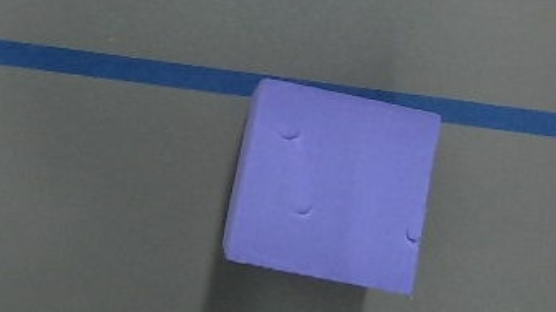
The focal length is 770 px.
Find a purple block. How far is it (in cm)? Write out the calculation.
Position in the image: (329, 191)
Edges: (238, 167), (426, 203)
Apparent size = sqrt((426 - 238)**2 + (203 - 167)**2) = 191 px
Real size ~ 6.2 cm
Depth = focal length * real size / apparent size = 770 * 6.2 / 191 = 25.0 cm
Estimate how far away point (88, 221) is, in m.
0.299
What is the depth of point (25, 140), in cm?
30.1
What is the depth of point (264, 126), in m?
0.247
